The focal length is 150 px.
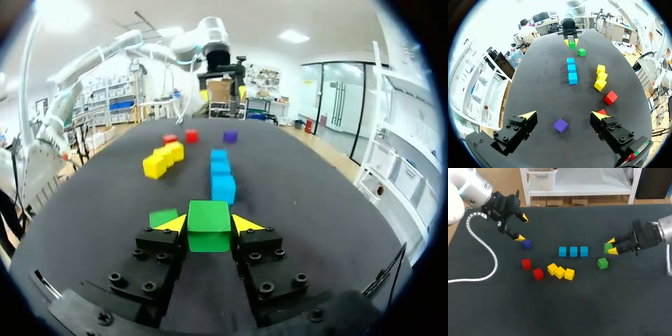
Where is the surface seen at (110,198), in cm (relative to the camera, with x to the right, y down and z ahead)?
(-16.6, 5.8, 19.0)

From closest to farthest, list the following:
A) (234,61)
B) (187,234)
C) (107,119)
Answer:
1. (187,234)
2. (107,119)
3. (234,61)

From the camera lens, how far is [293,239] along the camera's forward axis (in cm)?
14.5

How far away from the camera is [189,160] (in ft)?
1.04

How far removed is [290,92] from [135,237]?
5.32 meters

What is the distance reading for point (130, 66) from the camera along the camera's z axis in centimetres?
303.9

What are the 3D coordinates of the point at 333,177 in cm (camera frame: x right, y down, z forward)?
(28.7, 3.6, 26.8)

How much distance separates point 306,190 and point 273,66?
4941 millimetres

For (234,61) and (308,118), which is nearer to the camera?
(234,61)

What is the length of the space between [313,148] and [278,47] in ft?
11.37

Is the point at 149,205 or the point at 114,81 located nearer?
the point at 149,205

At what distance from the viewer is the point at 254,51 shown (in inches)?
136.63

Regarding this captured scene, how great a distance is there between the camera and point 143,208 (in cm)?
18.5

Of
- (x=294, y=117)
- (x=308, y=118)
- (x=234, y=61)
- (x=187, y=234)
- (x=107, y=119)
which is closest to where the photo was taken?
(x=187, y=234)

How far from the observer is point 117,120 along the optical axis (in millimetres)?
3858

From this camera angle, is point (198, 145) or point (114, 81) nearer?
point (198, 145)

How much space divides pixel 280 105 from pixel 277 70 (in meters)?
1.20

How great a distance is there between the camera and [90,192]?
19.3 cm

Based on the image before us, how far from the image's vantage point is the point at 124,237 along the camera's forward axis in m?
0.14

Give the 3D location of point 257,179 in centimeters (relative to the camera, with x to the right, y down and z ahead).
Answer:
(7.9, 3.1, 26.2)

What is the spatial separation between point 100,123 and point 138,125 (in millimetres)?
4745

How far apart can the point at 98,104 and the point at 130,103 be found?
1.43 meters

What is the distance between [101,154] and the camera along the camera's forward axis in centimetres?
32.8
